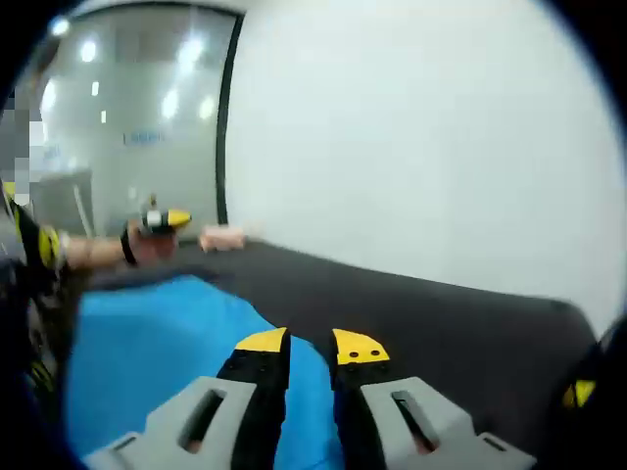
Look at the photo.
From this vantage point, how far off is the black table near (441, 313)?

25.5 cm

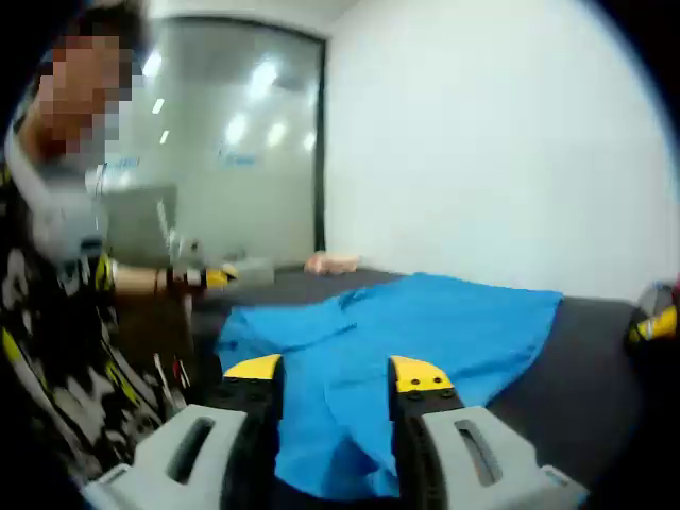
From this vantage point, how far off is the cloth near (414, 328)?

33.5 cm

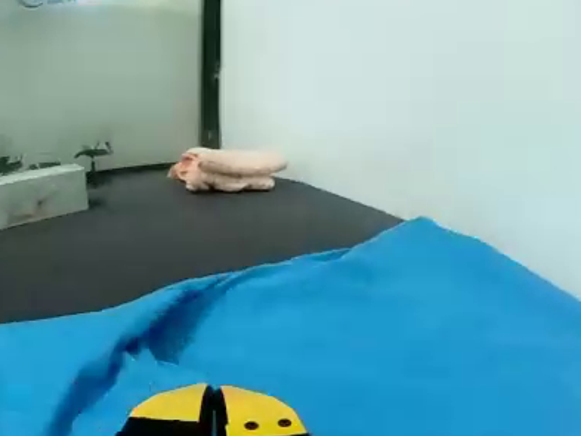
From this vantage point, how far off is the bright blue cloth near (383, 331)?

19.9 cm

